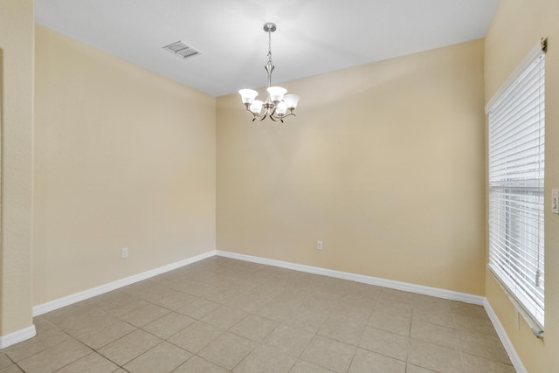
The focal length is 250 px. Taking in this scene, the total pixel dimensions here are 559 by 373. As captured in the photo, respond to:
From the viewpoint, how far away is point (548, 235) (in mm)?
1336

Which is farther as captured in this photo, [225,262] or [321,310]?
[225,262]

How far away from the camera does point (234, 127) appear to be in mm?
4348

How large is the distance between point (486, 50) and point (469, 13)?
0.50 meters

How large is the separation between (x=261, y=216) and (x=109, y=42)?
2.92 meters

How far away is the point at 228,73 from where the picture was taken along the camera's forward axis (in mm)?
3580

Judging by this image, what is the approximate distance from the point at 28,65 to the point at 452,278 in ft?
14.9

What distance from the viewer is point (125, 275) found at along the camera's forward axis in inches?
126

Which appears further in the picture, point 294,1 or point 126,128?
point 126,128

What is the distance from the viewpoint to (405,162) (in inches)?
120

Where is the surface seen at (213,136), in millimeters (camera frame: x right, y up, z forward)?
(-1179, 890, 4535)

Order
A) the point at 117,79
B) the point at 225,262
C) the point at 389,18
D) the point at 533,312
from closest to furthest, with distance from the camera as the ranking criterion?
the point at 533,312, the point at 389,18, the point at 117,79, the point at 225,262

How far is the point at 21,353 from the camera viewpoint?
75.0 inches

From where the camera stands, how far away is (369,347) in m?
2.01

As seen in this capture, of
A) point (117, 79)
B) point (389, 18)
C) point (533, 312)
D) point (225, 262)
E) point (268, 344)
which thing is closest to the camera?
point (533, 312)

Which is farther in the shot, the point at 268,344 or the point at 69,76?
the point at 69,76

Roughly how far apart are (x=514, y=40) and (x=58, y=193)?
166 inches

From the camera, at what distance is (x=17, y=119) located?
2053 mm

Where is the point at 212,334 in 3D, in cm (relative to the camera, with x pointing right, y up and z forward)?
(-57, -127, 218)

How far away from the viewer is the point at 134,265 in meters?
3.32

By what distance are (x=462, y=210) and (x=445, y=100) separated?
1.23 metres

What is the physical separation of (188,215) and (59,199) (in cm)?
169

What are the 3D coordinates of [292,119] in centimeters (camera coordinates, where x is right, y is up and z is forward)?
(19, 100, 378)
